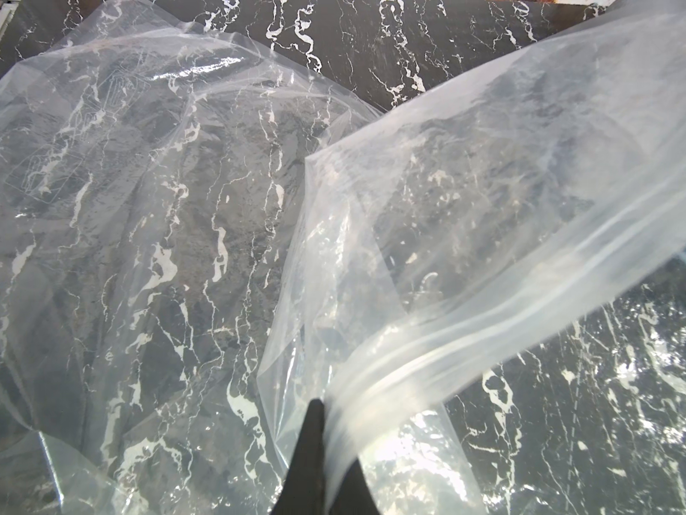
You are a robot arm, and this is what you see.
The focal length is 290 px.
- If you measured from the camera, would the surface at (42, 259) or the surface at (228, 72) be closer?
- The nearer one is the surface at (42, 259).
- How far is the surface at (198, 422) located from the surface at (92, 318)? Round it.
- They're about 0.12 metres apart.
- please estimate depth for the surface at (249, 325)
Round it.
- It's about 0.25 metres away.
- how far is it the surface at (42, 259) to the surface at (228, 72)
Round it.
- My estimate is 0.27 metres.
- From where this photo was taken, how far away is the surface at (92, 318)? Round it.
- It's roughly 0.23 metres from the lens.
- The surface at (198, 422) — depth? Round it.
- Looks like 0.22 metres.
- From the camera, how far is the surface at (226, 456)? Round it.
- Its depth is about 0.22 metres.
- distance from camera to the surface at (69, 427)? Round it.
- It's about 0.21 metres away.
